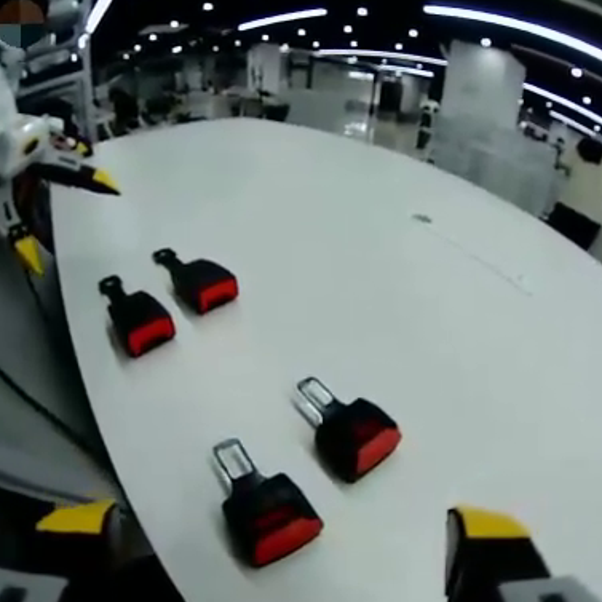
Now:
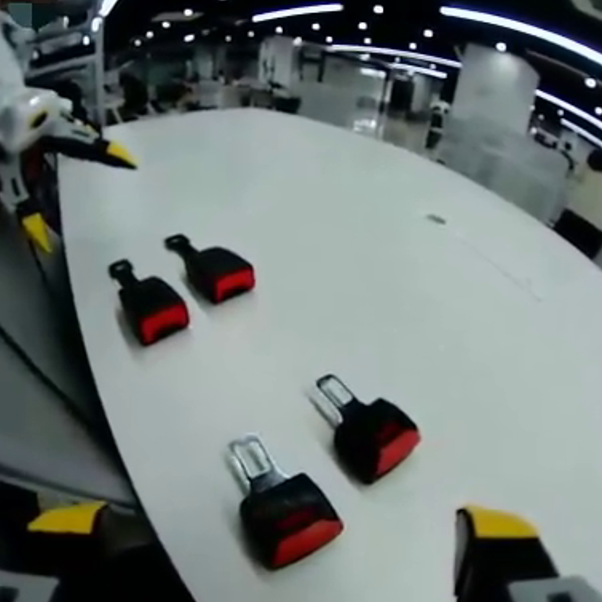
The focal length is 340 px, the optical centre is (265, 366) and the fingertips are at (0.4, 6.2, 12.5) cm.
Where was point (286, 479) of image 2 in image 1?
[266, 479]
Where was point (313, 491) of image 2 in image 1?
[292, 490]
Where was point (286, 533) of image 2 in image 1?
[266, 531]
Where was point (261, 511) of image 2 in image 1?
[242, 511]
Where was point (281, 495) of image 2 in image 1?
[261, 495]
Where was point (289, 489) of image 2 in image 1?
[269, 489]
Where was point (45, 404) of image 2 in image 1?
[38, 425]
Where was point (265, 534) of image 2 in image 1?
[247, 532]
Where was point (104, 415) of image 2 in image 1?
[96, 426]
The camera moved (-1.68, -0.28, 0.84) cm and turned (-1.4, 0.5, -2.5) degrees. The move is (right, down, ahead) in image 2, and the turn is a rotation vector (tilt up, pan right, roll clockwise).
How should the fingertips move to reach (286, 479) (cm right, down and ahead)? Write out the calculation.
Match in image 1: (266, 479)
Lens distortion: small
With the camera's turn undone = (266, 479) rotated by (1.4, -0.5, 2.5) degrees = (258, 470)
Parallax in x = 258 - 286 = -28 px
Pixels from centre = 258 - 265 = -7 px
Depth = (focal length * move right - pixels from centre * move ahead) / parallax = (340 * (-1.68) - (-7) * 0.84) / (-28) = (-571.2 - (-5.88)) / (-28) = -565.32 / (-28) = 20.2 cm
Right of the camera ≈ 1.3 cm
Down from the camera ≈ 7.1 cm
From the fingertips = (right, down, depth) - fingertips = (1.3, 7.1, 20.2) - (0.4, 6.2, 12.5) = (0.9, 0.9, 7.7) cm
Between the fingers? no
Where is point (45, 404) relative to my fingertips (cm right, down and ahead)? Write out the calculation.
Match in image 1: (38, 425)
Lens distortion: too large to triangulate
Depth ≈ 19.7 cm
Right of the camera ≈ -15.1 cm
Down from the camera ≈ 2.7 cm
From the fingertips = (right, down, depth) - fingertips = (-15.1, 2.7, 19.7) - (0.4, 6.2, 12.5) = (-15.5, -3.5, 7.2) cm
Between the fingers? no
